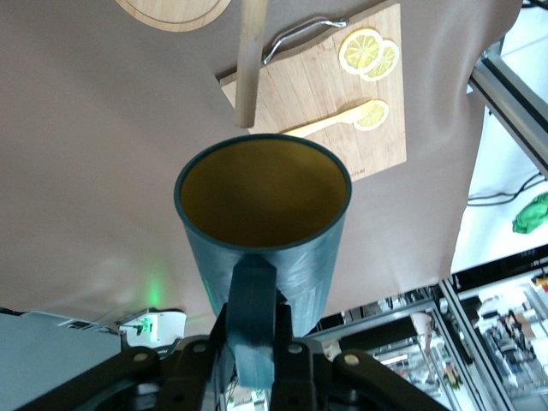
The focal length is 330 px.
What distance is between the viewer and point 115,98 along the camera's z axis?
429 mm

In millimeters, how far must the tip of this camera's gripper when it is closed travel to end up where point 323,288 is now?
40

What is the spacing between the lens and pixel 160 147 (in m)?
0.52

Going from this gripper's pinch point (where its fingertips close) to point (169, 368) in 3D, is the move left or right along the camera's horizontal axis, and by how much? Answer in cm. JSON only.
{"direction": "left", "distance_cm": 2.6}

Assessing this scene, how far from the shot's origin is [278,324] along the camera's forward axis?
0.458 feet

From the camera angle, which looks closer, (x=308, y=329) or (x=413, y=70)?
(x=308, y=329)

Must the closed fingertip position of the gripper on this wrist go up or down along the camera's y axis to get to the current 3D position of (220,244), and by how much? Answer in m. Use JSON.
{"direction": "up", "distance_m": 0.048}

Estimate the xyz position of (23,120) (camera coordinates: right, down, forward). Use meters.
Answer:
(-0.328, -0.115, 0.426)

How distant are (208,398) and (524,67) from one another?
0.69 m

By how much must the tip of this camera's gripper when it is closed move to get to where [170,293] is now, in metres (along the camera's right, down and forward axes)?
(-0.305, 0.189, 0.823)

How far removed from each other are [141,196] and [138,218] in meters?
0.07

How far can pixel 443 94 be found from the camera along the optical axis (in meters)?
0.53

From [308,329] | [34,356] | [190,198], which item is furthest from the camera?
[34,356]

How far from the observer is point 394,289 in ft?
4.86

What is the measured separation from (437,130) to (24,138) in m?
0.66

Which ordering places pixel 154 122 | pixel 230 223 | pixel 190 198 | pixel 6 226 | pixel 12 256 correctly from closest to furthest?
pixel 190 198 → pixel 230 223 → pixel 154 122 → pixel 6 226 → pixel 12 256

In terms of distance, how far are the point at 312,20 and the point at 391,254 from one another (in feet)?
2.87

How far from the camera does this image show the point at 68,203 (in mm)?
573

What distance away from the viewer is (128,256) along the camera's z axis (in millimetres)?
761

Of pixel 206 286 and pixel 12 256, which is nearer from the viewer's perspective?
pixel 206 286

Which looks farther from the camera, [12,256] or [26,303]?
[26,303]

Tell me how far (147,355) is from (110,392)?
16 mm

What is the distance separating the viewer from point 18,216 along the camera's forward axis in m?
0.57

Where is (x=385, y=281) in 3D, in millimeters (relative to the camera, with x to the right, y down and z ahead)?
(442, 292, 1341)

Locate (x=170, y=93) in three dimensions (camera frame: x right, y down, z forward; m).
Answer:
(-0.141, -0.154, 0.441)

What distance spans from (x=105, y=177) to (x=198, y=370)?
1.706ft

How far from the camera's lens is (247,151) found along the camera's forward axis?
0.597 ft
